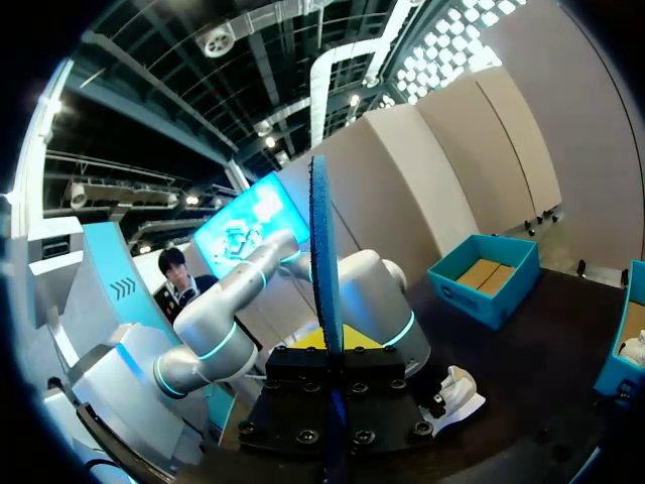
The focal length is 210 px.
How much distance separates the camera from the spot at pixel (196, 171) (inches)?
approx. 208.4 in
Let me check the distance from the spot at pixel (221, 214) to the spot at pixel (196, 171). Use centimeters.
approx. 536.9 cm
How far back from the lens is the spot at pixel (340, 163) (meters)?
approx. 1.822 m
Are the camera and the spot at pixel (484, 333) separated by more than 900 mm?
no
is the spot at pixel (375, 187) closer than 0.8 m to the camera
no
